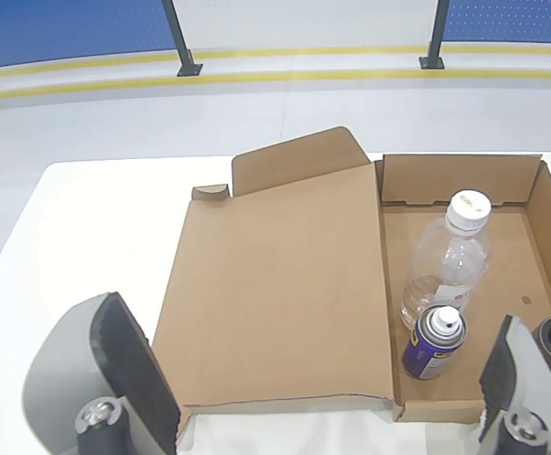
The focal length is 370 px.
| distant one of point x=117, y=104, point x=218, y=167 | Point x=117, y=104. |
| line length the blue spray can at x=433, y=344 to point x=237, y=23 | 2.46 m. |
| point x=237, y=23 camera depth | 2.37 m. |
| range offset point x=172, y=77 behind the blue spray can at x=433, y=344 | 2.22 m. |
